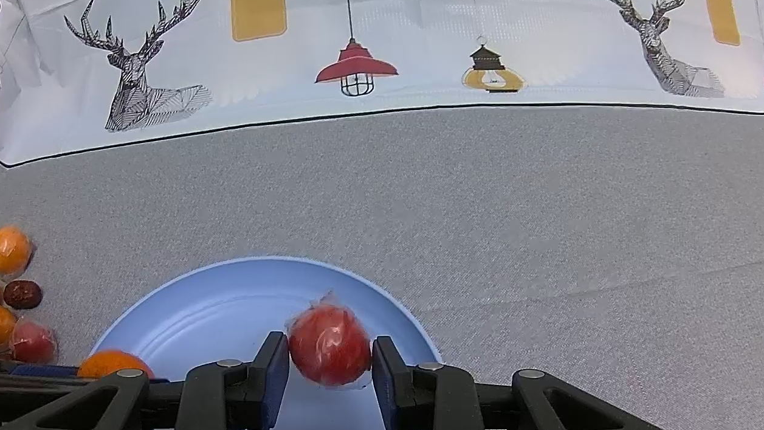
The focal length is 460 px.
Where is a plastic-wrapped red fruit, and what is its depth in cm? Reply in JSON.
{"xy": [329, 345], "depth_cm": 14.0}
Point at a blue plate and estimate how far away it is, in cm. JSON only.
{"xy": [214, 312], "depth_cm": 26.3}
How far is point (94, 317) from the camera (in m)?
0.281
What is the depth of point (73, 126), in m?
0.460
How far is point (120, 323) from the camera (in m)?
0.243
